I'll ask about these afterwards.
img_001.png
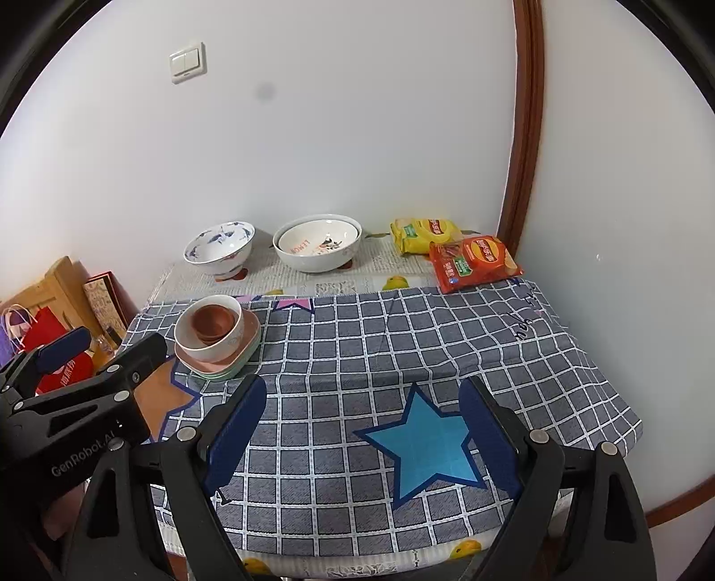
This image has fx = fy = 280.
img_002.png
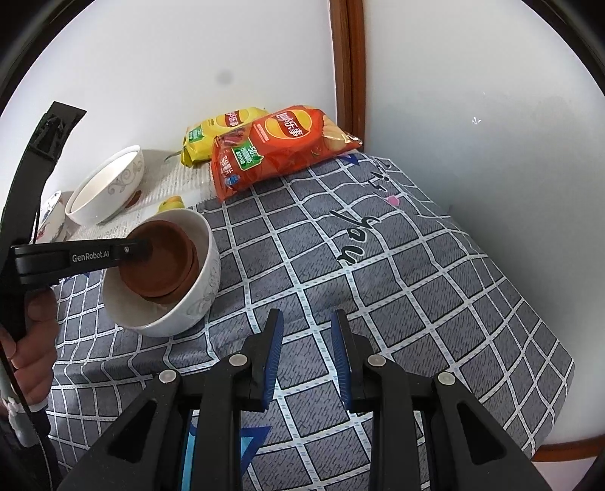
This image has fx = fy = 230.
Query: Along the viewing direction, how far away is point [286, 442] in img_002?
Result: Maybe 12.6 centimetres.
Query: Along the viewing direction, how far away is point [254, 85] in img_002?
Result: That's 38.1 centimetres.
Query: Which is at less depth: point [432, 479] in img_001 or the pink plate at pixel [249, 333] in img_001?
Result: Point [432, 479] in img_001 is closest.
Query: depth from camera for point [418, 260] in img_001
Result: Roughly 61.6 centimetres from the viewpoint.
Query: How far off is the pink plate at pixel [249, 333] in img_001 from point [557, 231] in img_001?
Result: I'd say 71.0 centimetres.
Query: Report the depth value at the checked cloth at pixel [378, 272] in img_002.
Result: It's about 19.6 centimetres away.
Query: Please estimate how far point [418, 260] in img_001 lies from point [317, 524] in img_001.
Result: They're about 54.6 centimetres apart.
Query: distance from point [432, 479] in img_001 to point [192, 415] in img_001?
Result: About 34.8 centimetres.
